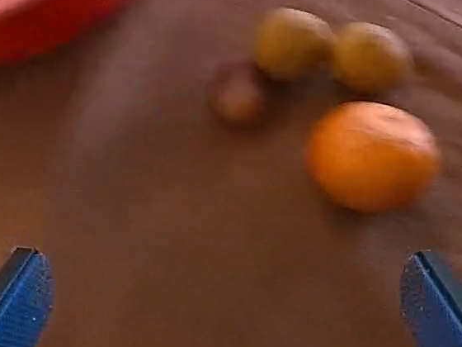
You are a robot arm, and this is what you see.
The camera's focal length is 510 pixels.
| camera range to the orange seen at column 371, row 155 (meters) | 0.137 |
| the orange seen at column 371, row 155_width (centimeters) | 3.9 |
